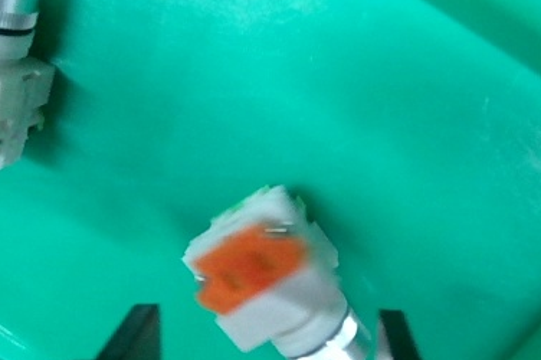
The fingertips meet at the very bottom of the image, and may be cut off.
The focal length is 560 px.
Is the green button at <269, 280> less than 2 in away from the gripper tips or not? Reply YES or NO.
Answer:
YES.
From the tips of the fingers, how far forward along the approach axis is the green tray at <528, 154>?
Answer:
Approximately 1.4 cm.
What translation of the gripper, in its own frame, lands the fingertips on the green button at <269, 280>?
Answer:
The gripper should go 0.1 cm right, 2.1 cm up and 0.6 cm forward.
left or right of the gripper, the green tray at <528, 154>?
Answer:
It's right for the green tray at <528, 154>.
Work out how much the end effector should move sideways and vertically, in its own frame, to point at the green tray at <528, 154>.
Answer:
Aligning the claw with the green tray at <528, 154> in gripper coordinates takes 8.1 cm right and 5.8 cm up.
